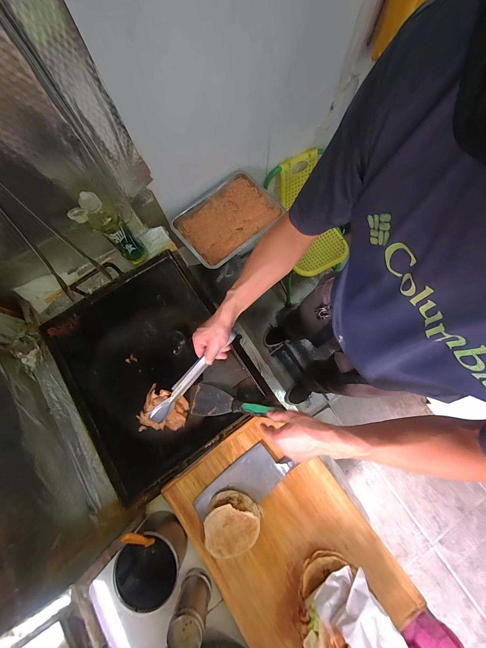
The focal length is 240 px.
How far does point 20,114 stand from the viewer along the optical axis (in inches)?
15.16

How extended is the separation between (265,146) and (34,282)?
32.79 inches

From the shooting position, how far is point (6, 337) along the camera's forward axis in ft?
1.82

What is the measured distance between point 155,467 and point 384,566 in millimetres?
543

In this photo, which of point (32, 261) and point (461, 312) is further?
point (32, 261)

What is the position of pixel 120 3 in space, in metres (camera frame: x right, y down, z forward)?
(-0.179, -0.468, 0.350)

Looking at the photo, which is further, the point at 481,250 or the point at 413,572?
the point at 413,572

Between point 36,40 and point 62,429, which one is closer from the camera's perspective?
point 36,40

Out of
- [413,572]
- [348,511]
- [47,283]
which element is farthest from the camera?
[413,572]

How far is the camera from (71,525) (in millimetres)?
469

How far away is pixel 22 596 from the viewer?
35.5 cm

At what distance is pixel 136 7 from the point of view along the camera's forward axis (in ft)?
1.20

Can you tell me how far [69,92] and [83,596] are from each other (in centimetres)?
82.9

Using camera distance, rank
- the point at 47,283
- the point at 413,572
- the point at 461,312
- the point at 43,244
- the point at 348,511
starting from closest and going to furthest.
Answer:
the point at 461,312
the point at 348,511
the point at 43,244
the point at 47,283
the point at 413,572

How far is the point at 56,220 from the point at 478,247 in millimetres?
735

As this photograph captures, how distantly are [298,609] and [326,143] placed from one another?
128.3 cm

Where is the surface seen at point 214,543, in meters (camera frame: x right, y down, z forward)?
(-0.058, 0.438, 0.478)

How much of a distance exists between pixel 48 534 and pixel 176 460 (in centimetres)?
27.5

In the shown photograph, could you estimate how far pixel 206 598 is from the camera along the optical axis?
456 millimetres

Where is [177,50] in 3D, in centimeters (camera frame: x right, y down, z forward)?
(-13.0, -54.4, 47.6)

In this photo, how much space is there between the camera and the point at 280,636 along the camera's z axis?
0.45 m

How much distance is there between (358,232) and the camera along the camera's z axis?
328mm

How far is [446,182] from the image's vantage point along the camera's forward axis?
194 millimetres
